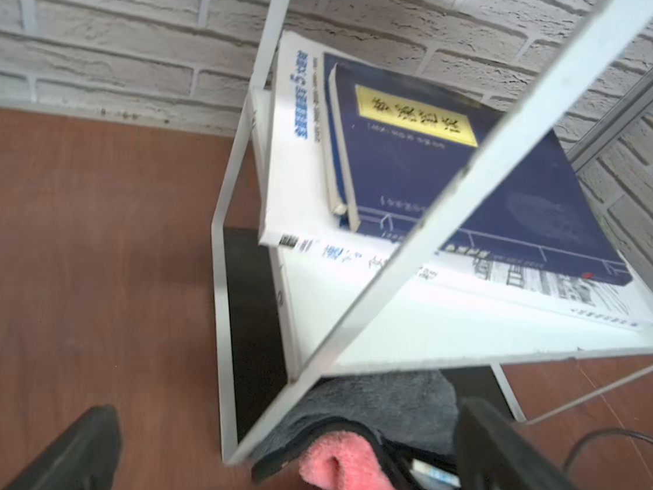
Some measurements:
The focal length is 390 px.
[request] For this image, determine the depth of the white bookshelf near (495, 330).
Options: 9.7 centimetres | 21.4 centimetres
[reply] 21.4 centimetres
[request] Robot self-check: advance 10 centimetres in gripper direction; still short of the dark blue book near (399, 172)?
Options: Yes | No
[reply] Yes
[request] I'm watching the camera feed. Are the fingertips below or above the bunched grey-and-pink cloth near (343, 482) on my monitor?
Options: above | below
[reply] above
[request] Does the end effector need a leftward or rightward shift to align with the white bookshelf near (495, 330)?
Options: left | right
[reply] right
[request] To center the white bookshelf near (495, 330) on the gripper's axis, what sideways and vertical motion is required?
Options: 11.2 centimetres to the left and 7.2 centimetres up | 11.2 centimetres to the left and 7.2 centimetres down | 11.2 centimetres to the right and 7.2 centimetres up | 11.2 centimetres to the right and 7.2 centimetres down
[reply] 11.2 centimetres to the right and 7.2 centimetres down
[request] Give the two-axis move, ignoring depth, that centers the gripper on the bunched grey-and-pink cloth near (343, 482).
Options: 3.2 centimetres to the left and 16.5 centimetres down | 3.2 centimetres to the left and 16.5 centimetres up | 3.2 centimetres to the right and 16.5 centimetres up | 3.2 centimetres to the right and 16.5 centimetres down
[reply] 3.2 centimetres to the right and 16.5 centimetres down
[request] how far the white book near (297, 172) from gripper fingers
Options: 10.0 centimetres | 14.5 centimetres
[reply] 14.5 centimetres
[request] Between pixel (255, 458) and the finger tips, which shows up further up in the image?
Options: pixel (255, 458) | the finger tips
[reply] the finger tips
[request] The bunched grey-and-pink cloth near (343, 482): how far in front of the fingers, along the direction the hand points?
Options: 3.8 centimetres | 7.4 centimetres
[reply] 7.4 centimetres
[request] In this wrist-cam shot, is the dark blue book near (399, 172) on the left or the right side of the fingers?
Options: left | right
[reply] right
